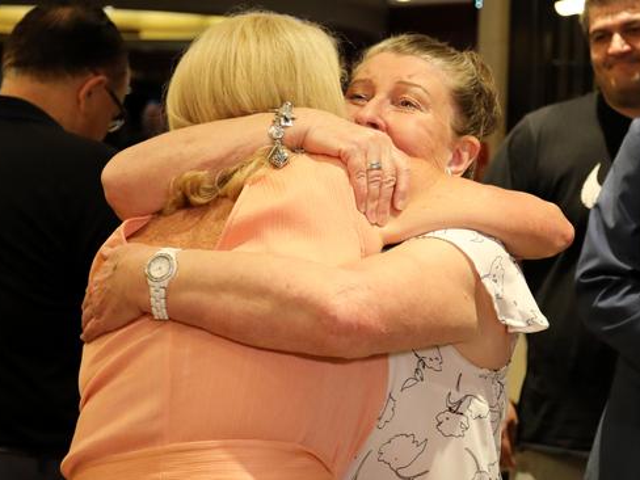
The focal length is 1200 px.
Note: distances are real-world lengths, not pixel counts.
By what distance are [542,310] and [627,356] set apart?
0.77 meters

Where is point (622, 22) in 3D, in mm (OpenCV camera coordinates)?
(922, -662, 3637)

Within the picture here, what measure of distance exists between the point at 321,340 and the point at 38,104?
6.06ft

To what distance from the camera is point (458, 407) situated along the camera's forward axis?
1835 mm

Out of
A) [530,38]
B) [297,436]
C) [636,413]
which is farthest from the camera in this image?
[530,38]

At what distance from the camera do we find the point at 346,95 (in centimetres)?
222

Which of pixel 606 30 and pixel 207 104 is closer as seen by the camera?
pixel 207 104

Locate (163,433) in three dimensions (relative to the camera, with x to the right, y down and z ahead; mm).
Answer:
(-216, 267, 1660)

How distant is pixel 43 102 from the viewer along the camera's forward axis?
323 centimetres

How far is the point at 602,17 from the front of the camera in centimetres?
368

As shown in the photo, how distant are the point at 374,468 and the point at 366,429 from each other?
90 mm

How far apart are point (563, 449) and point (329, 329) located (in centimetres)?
203

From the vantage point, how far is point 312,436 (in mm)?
1678

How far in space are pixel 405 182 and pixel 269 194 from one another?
28 cm

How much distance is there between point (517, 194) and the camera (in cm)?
200

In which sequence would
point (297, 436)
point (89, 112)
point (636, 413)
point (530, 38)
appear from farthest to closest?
point (530, 38) > point (89, 112) > point (636, 413) > point (297, 436)

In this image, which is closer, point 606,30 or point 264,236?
point 264,236

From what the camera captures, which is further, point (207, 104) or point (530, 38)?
point (530, 38)

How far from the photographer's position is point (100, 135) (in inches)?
135

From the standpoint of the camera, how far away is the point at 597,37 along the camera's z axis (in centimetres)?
370

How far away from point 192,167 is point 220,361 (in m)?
0.33

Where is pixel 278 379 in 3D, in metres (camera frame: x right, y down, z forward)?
(-0.06, 0.19, 1.67)

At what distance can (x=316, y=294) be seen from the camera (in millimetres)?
1612
